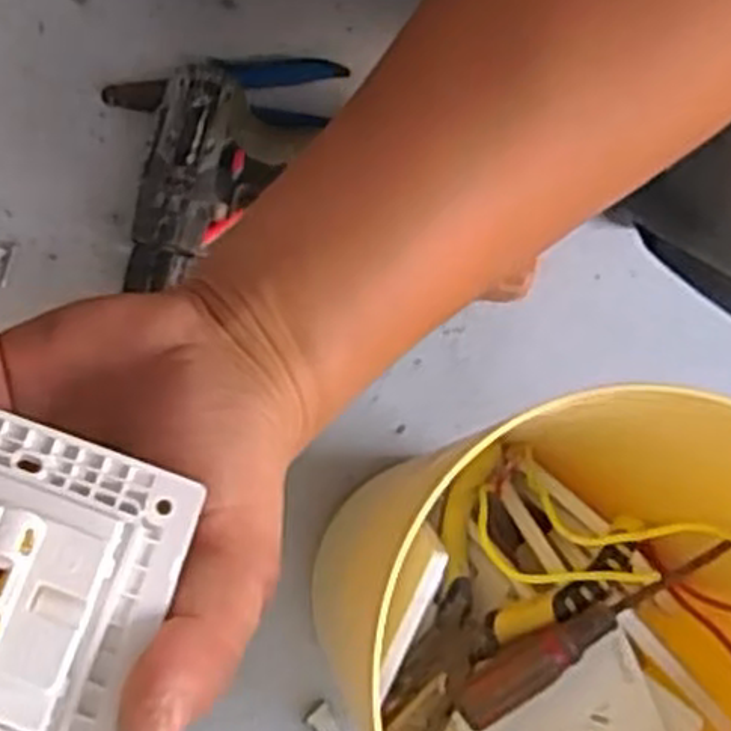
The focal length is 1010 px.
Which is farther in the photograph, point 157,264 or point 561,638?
point 157,264

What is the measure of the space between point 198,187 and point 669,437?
30.5cm

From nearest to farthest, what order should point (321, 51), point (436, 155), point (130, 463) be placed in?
point (130, 463) < point (436, 155) < point (321, 51)

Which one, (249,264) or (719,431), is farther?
(719,431)

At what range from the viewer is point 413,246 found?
303 millimetres

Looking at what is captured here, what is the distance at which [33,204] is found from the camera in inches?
25.85

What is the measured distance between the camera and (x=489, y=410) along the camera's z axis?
0.723 meters

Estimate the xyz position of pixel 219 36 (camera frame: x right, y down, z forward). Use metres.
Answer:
(-0.103, -0.234, 0.694)

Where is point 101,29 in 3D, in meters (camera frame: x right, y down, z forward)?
(-0.184, -0.236, 0.673)

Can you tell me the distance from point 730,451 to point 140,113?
16.34 inches

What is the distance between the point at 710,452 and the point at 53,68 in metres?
0.470

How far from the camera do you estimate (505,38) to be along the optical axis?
0.295m

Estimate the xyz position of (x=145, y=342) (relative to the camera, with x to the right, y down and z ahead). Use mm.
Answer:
(-65, -7, 298)

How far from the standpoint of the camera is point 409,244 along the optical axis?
30.3cm

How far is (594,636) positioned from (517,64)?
0.308 metres

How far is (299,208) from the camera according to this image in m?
0.312

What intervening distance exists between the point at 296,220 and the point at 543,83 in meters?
0.082

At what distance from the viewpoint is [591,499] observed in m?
0.555

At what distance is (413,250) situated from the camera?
0.304 meters

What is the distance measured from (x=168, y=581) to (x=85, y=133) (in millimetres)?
488

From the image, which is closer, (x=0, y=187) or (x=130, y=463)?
(x=130, y=463)

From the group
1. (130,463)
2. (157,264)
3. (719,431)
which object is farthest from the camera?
(157,264)

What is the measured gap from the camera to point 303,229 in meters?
0.307
